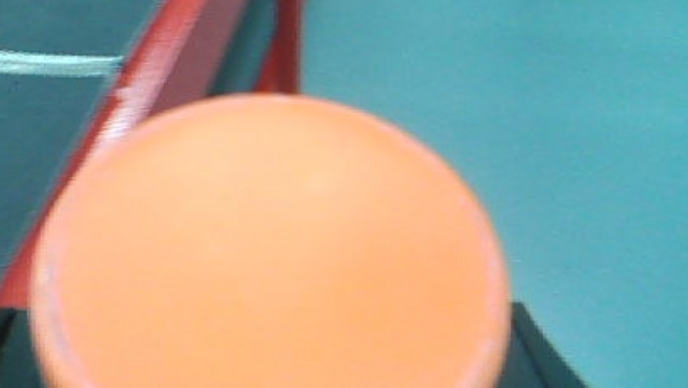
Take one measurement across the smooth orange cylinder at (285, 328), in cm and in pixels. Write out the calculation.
Actual size ~ 4.9 cm
Edges: (31, 328), (508, 328)
Size in the image = 508 - 31 = 477 px
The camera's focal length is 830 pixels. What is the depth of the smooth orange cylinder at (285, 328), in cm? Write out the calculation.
Distance from the camera = focal length * actual size / size in the image = 830 * 4.9 / 477 = 8.5 cm
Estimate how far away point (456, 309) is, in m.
0.085
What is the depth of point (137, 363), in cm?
8.1
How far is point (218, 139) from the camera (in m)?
0.102
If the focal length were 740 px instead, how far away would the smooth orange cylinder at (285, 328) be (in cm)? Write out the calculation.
Distance from the camera = focal length * actual size / size in the image = 740 * 4.9 / 477 = 7.6 cm
